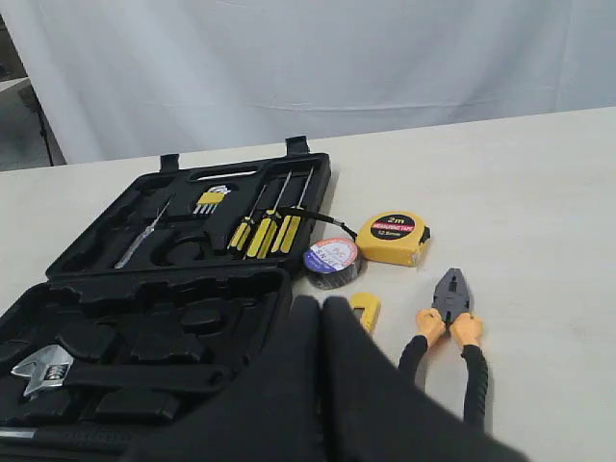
- For a two-finger grasp, how wide is the yellow tape measure seen at <395, 236>, in cm? Number only.
= 6.1
- Which is at less depth: the orange-and-black-handled pliers seen at <448, 313> or the yellow tape measure seen at <395, 236>?
= orange-and-black-handled pliers
- Do you know how wide the small tape roll seen at <332, 262> is, in cm? Number only.
= 5.0
- Looking at this photo, what's the depth of the small tape roll seen at <332, 262>, in cm? Number only.
= 42.4
